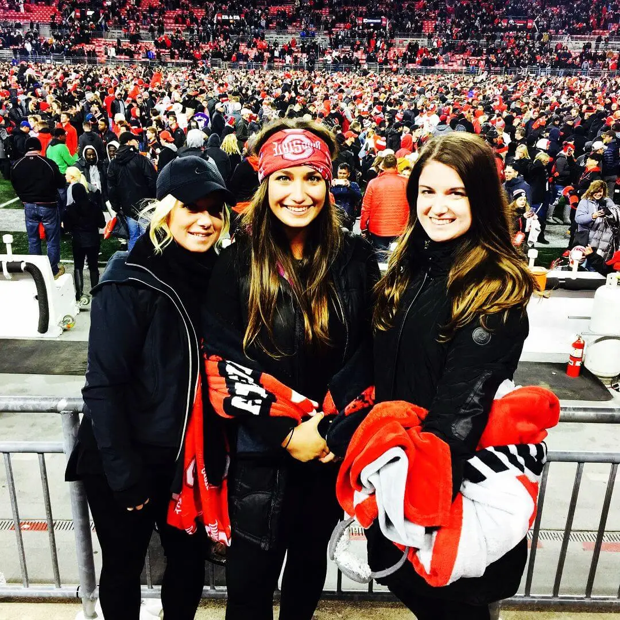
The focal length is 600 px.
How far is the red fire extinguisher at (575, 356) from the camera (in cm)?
552.7
